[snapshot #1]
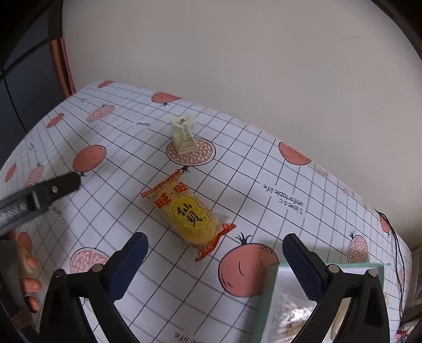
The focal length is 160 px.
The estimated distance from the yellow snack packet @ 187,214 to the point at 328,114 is 30.0 cm.
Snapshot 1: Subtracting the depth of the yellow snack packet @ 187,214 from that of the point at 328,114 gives 6.8 cm.
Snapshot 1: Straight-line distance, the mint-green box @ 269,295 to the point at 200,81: 40.8 cm.
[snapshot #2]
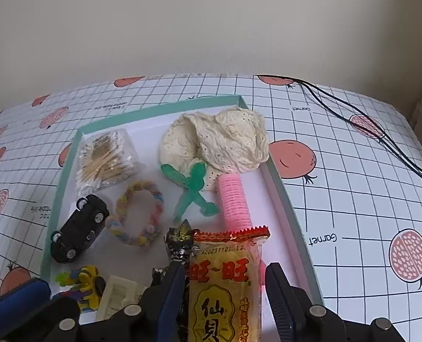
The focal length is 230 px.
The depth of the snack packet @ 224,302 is 11.2 cm.
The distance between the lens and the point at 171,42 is 43.1 cm.
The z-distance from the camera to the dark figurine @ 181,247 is 15.7 cm.
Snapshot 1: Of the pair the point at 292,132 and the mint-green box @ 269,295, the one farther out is the point at 292,132.
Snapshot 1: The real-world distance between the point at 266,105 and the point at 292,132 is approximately 7.6 cm.
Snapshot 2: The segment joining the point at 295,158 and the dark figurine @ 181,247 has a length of 17.3 cm.
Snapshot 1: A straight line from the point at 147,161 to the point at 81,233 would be 13.9 cm long.
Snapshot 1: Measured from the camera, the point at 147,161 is 22.0 cm away.
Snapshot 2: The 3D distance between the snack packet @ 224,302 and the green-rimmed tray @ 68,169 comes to 23.8 cm.
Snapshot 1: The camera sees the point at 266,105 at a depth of 28.7 cm.
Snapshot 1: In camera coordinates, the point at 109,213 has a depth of 17.2 cm.
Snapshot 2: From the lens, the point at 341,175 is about 23.8 cm away.
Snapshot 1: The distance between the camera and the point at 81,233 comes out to 15.1 cm.
